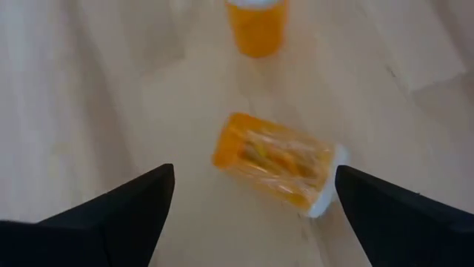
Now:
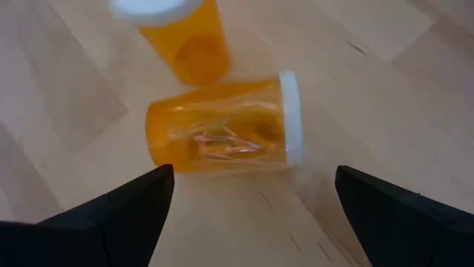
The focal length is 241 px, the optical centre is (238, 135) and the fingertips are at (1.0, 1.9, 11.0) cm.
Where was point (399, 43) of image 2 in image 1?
[427, 80]
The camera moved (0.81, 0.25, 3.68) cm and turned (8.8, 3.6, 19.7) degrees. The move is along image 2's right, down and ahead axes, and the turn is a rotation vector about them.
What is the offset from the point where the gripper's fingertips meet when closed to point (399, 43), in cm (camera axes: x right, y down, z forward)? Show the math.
Match in image 1: (427, 80)
Lens distortion: small
Without the rotation = (427, 80) rotated by (-8.8, -3.6, -19.7) degrees = (376, 66)
Shift in x = 376 − 399 = -23 px
Pixels from centre = 376 − 238 = 138 px
Depth = (focal length × move right − pixels from centre × move ahead) / shift = (241 × 0.81 − 138 × 3.68) / (-23) = (195.21 − 507.84) / (-23) = -312.63 / (-23) = 13.6 cm
Right of the camera ≈ 9.2 cm
Down from the camera ≈ -5.3 cm
From the fingertips = (right, down, depth) − fingertips = (9.2, -5.3, 13.6) − (1.0, 1.9, 11.0) = (8.2, -7.2, 2.6) cm
Is that point where the fingertips would close? no
